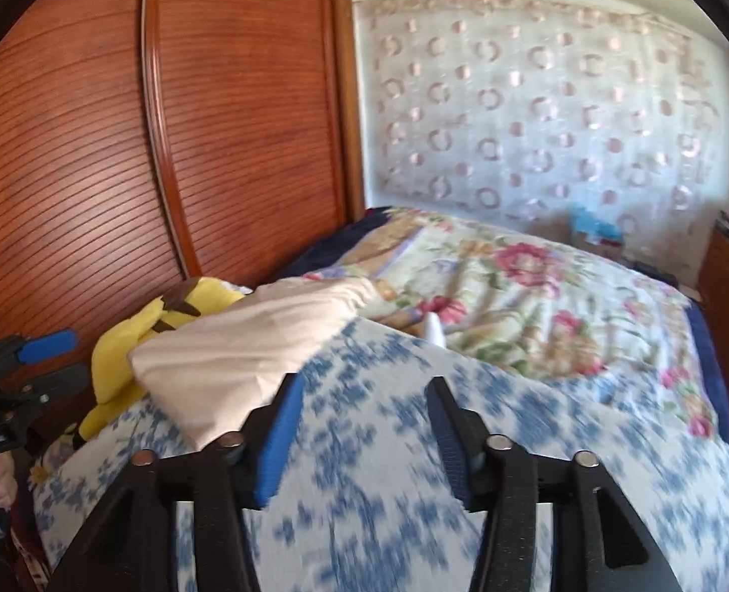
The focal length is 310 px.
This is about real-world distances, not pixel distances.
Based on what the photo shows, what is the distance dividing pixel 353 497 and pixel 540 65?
196.7cm

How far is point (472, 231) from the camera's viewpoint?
1.176 metres

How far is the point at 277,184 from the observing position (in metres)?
0.938

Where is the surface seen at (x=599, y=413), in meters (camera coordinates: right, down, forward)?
(0.216, 0.106, 0.208)

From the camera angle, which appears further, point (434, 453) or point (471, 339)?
point (471, 339)

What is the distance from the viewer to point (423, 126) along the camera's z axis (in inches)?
68.69

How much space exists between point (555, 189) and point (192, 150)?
178.5 centimetres

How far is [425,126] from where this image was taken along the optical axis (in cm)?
173.8

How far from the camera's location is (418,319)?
752 millimetres

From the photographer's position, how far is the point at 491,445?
7.0 cm

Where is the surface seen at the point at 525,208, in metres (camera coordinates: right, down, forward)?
(0.981, -0.533, 1.651)

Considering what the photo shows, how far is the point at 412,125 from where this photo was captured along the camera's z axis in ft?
5.835

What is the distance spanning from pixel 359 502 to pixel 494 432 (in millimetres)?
120

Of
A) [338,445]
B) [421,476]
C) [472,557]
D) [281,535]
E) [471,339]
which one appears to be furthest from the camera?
[471,339]

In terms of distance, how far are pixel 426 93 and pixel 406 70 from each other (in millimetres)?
209

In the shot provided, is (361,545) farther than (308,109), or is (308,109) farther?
(308,109)

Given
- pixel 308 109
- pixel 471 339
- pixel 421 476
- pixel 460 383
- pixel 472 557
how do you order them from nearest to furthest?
pixel 472 557, pixel 421 476, pixel 460 383, pixel 471 339, pixel 308 109

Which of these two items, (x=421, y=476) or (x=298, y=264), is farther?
(x=298, y=264)

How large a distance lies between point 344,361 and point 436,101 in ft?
6.162

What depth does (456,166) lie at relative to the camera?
1.776m

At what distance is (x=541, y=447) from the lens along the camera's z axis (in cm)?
19.6

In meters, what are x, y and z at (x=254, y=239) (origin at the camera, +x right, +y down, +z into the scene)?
(-0.345, -0.180, 0.919)

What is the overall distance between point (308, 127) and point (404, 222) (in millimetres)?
515
